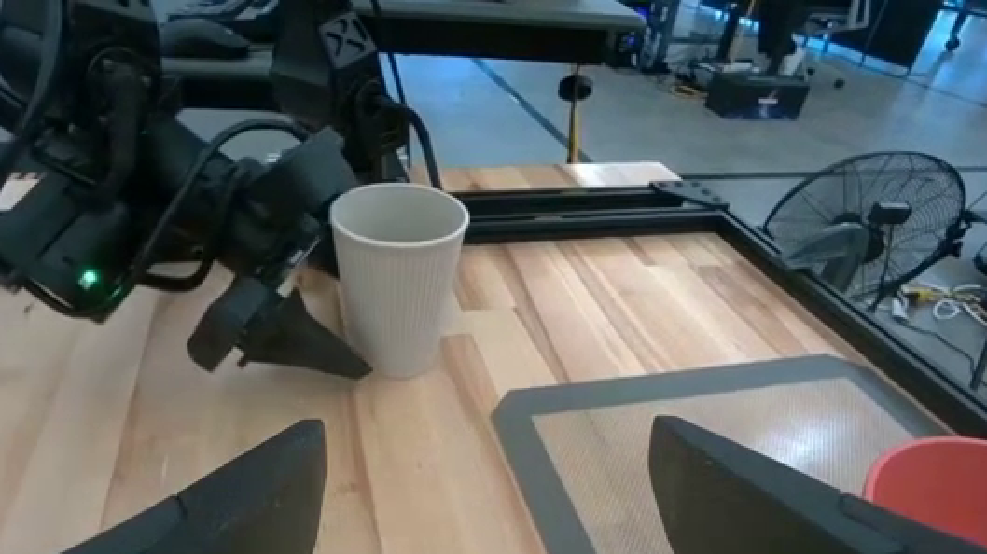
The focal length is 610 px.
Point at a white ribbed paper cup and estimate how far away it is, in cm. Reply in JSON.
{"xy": [400, 277], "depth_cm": 35.5}
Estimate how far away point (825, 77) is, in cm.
479.4
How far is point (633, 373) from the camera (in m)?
0.43
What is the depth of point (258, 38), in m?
0.83
